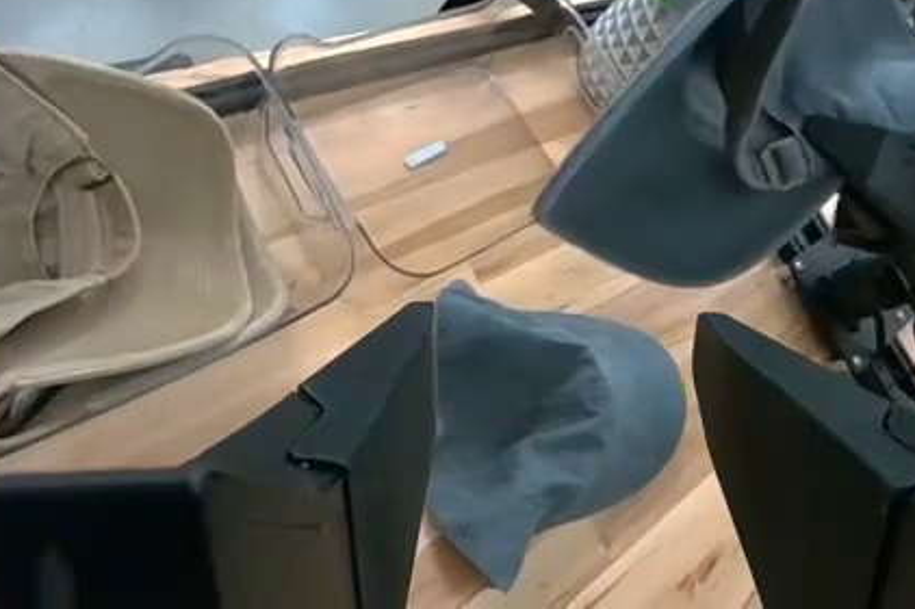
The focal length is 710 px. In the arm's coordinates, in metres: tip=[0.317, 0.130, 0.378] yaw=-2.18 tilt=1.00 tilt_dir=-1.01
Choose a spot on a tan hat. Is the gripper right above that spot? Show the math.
Tan hat: at (7, 263)
Where the gripper would land: (197, 559)
Error right in the image ≈ -0.129 m
Error up in the image ≈ 0.127 m
Image right, in the arm's axes = (cos(yaw), sin(yaw)) = (cos(-2.18), sin(-2.18)) = (-0.572, -0.820)
Image up, in the arm's axes = (-sin(yaw), cos(yaw)) = (0.820, -0.572)
Move = error right * image right + error up * image up = -0.129 * (-0.572, -0.820) + 0.127 * (0.820, -0.572) = (0.178, 0.033) m
Target = tip + move = (0.317, 0.130) + (0.178, 0.033) = (0.495, 0.163) m
Length of the move = sqrt(0.178^2 + 0.033^2) = 0.181 m
Lined up (within 0.02 m)? 0.181 >= 0.02, so no
